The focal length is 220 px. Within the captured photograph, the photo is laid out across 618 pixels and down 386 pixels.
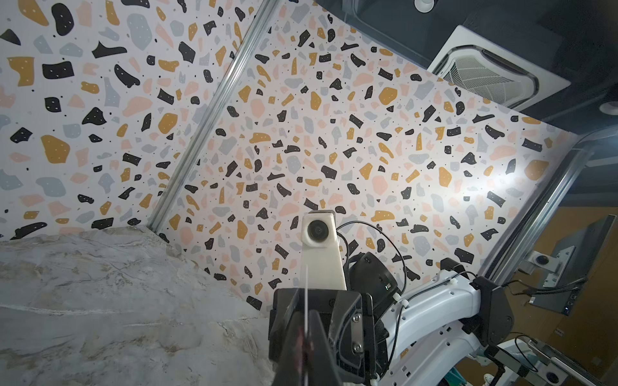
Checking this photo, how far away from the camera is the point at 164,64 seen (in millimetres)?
537

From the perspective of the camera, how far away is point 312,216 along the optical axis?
9.13 inches

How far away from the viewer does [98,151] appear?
0.506 meters

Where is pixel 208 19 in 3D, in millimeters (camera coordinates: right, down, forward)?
(-255, -457, 579)

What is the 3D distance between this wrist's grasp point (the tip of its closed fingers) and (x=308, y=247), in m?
0.138

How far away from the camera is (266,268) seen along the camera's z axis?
0.761 meters

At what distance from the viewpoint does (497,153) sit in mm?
671

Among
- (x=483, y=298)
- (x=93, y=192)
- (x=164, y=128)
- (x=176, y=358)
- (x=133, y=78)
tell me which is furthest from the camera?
(x=164, y=128)

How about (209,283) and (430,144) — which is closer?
(209,283)

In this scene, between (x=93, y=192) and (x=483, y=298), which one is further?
(x=93, y=192)

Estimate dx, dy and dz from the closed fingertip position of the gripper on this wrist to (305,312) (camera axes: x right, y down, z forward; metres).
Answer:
(0.001, -0.006, 0.001)

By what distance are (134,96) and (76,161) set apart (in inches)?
7.20

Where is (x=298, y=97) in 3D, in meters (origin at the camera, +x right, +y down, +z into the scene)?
(-0.021, -0.341, 0.748)

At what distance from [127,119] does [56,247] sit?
0.303m

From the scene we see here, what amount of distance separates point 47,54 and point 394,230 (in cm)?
86.3

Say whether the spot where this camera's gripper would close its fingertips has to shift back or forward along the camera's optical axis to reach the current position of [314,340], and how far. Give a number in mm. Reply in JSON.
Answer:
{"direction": "back", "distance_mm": 18}

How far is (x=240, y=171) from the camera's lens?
768 millimetres

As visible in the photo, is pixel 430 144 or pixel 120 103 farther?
pixel 430 144

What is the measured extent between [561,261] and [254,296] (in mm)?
867

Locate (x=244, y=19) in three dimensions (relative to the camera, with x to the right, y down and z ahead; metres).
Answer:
(-0.190, -0.543, 0.687)

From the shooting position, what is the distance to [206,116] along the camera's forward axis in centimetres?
74.7

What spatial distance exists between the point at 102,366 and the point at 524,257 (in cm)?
100.2

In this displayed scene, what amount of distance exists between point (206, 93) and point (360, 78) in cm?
50.8

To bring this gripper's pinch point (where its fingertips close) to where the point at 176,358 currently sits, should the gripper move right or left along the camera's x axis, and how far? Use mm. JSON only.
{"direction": "left", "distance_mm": 239}

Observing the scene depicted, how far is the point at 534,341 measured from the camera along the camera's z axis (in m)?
0.613

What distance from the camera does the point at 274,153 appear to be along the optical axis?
2.483 ft

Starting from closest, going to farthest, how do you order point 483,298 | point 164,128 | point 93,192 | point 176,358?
point 483,298 → point 176,358 → point 93,192 → point 164,128
